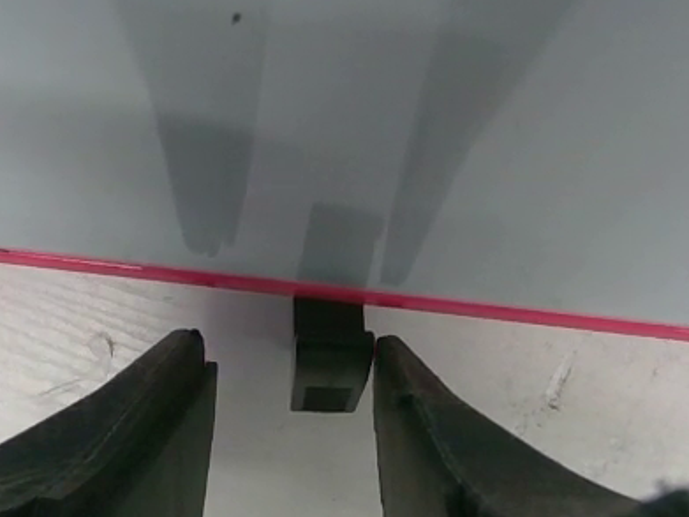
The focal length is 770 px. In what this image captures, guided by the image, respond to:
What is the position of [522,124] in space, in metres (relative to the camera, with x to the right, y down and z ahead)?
(0.033, -0.025, 0.144)

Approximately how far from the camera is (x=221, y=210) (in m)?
0.16

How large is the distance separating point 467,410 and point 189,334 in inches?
2.27

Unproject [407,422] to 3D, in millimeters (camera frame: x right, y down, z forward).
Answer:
(8, 21, 100)

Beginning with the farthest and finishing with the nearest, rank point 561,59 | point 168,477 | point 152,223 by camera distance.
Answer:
point 152,223 > point 561,59 > point 168,477

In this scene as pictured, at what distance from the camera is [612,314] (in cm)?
15.9

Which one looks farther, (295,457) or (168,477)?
(295,457)

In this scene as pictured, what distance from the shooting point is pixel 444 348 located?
0.536ft

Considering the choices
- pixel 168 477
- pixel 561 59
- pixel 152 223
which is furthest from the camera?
pixel 152 223

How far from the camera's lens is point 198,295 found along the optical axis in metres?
0.16

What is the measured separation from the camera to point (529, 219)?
0.500 ft

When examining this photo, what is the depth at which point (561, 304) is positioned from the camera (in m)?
0.16

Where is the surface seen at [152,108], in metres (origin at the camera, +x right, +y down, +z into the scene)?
(-0.038, -0.029, 0.148)

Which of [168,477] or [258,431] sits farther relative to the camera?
[258,431]

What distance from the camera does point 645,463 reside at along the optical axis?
0.560ft

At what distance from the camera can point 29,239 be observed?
160mm

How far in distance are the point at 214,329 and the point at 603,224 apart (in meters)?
0.08

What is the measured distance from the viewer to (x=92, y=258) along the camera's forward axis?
15.6 centimetres

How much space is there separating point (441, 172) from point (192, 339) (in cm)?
5.7

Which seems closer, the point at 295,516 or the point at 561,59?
the point at 561,59

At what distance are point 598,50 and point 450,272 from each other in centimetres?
5.1

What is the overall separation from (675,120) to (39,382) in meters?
0.14
